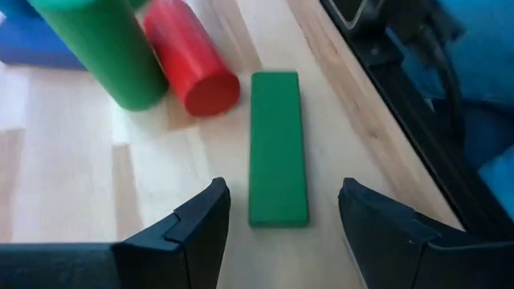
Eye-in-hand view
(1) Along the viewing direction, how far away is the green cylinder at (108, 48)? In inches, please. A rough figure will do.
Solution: 4 in.
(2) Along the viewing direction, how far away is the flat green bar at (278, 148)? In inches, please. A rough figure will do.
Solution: 4 in.
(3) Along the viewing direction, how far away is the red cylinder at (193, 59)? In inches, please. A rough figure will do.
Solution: 5 in.
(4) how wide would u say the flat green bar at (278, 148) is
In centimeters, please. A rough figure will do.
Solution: 2 cm.
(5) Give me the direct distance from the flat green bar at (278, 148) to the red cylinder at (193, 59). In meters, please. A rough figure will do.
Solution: 0.05 m.
